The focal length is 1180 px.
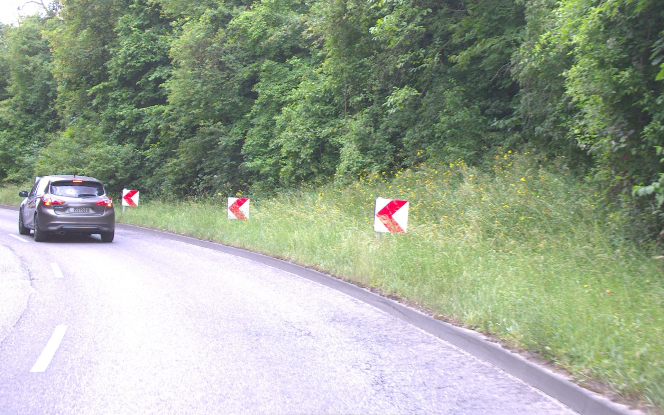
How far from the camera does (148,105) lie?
4231 centimetres

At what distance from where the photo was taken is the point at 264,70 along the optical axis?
3242 centimetres

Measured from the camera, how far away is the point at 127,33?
44.1 meters

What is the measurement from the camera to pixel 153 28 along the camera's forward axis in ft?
138

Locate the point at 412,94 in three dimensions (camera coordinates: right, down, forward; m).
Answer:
(1.59, -2.09, 22.94)

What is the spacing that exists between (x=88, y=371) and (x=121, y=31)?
3638 centimetres

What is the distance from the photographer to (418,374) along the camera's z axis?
9.68 meters

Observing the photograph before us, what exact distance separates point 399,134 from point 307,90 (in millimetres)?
3370

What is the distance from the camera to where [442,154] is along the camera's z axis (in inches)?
939

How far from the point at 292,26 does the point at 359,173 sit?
7174mm

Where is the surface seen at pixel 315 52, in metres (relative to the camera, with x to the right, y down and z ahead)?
(-0.40, -4.07, 32.32)

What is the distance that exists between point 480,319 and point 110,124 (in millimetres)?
33443

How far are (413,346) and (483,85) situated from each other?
12857 millimetres

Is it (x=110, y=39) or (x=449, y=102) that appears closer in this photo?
(x=449, y=102)

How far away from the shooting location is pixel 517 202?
18.9m

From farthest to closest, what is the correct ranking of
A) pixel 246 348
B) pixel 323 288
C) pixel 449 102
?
pixel 449 102 → pixel 323 288 → pixel 246 348

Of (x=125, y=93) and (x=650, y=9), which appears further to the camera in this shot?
(x=125, y=93)

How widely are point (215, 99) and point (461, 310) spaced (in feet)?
75.2

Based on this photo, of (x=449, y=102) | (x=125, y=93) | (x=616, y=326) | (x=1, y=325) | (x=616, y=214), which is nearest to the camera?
(x=616, y=326)

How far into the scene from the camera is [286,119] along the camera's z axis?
29.9 m

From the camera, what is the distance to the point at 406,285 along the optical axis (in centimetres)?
1437

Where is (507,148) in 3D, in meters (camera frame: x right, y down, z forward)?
(3.31, -1.01, 22.13)

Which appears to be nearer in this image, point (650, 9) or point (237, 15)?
point (650, 9)
